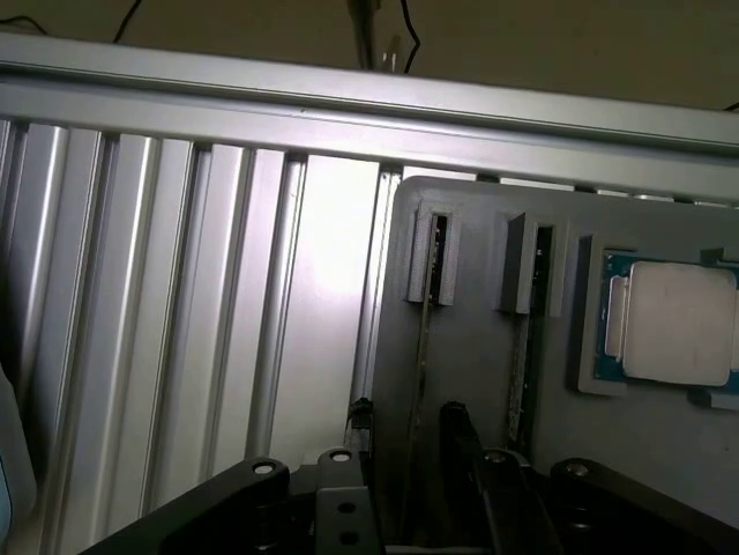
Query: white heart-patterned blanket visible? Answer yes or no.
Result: No
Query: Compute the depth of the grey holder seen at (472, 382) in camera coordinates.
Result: 17.4 centimeters
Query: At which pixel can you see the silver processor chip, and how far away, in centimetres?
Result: (677, 323), 15.9 centimeters
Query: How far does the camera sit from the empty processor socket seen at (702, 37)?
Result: There isn't an empty processor socket in this view.
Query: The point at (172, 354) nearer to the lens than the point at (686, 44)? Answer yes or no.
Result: Yes
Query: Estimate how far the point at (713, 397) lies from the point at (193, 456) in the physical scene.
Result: 19.6 centimeters
